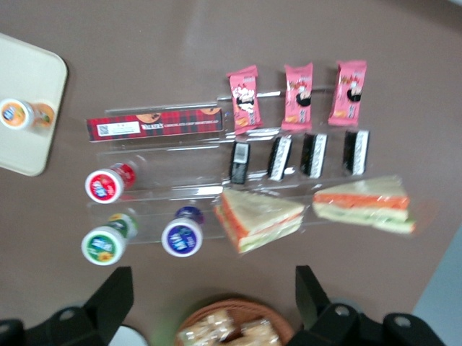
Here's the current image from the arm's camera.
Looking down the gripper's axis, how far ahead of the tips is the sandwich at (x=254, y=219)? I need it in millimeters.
231 millimeters.
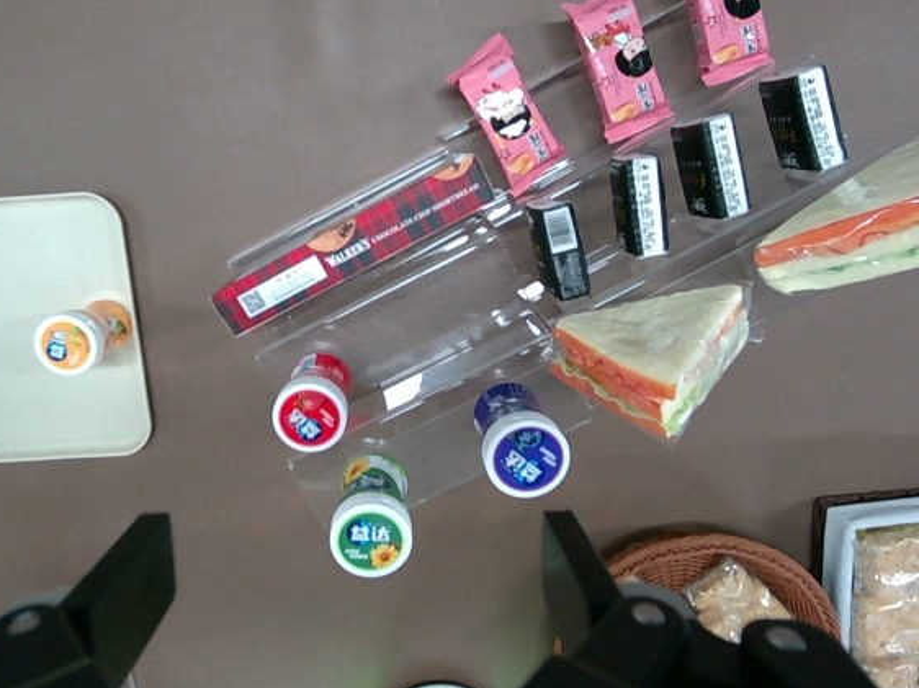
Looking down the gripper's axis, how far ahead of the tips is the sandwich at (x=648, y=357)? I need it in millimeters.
235 millimeters.
